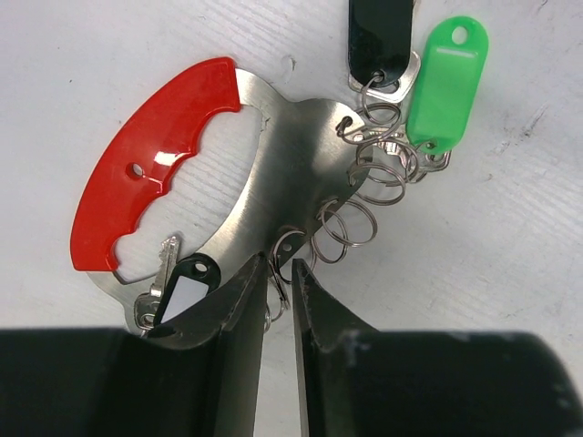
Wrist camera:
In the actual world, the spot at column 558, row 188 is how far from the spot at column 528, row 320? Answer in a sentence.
The vector from the spot at column 558, row 188 to the spot at column 528, row 320 has a length of 6.6 cm.
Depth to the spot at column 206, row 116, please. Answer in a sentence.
The image puts the spot at column 206, row 116 at a depth of 14.2 cm.
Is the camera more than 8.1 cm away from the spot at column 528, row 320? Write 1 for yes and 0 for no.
1
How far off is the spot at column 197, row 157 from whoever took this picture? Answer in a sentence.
The z-distance from the camera to the spot at column 197, row 157 is 15.0 cm.
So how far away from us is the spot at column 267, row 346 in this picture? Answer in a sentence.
The spot at column 267, row 346 has a depth from the camera of 18.4 cm.
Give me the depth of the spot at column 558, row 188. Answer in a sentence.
Along the camera's viewing axis, the spot at column 558, row 188 is 14.8 cm out.
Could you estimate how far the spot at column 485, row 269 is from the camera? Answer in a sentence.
The spot at column 485, row 269 is at a depth of 16.3 cm.
